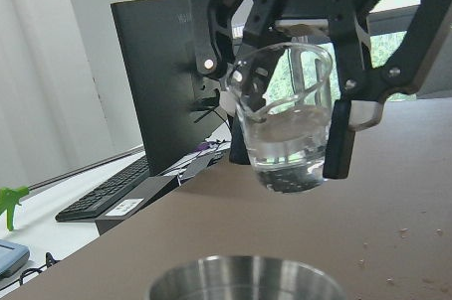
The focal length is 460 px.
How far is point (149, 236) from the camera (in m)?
0.718
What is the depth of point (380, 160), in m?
0.808
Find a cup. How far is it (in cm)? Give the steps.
Position in the image: (279, 82)
Edge pixels: (278, 44), (278, 191)
Size in pixels = 191 - 44 = 147 px
Physical size: about 6.8 cm
Depth = focal length * physical size / size in pixels = 460 * 6.8 / 147 = 21.3 cm
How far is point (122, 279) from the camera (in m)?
0.609
